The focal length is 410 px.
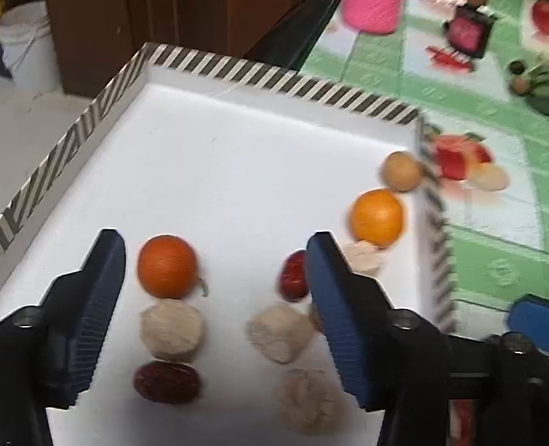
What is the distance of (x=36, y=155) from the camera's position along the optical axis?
1.312m

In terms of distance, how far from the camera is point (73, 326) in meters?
0.077

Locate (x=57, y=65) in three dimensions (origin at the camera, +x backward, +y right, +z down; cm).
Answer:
(-151.3, -95.9, -67.5)

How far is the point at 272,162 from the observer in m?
0.275

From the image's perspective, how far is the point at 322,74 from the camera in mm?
380

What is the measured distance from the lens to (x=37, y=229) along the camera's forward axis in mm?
199

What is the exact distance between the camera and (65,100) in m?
1.537

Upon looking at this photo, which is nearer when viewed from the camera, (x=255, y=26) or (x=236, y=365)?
(x=236, y=365)

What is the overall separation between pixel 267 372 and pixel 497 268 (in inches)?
6.59

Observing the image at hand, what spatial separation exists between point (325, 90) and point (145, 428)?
249mm

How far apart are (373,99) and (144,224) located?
0.614ft

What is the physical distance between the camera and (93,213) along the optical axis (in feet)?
0.725

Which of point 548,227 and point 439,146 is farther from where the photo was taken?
point 439,146

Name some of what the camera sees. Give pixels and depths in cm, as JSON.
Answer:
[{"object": "small brown fruit", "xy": [402, 170], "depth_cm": 26.4}]

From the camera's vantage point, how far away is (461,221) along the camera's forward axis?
0.271 m

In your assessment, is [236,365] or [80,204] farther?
[80,204]

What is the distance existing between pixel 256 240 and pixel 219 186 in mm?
45

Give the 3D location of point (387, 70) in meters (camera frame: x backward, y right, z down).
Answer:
(-0.403, 0.126, -0.158)
